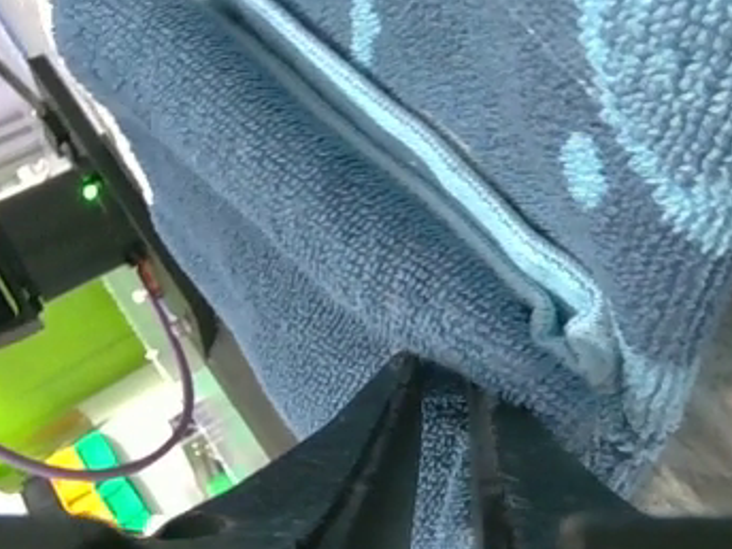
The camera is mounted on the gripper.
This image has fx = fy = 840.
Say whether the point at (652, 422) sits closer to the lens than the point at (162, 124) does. Yes
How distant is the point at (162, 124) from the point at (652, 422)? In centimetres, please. 10 centimetres
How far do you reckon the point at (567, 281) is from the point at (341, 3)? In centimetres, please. 6 centimetres
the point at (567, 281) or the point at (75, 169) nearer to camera The point at (567, 281)
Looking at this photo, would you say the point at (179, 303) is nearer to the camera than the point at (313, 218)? No
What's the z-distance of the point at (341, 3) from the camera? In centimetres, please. 13 centimetres
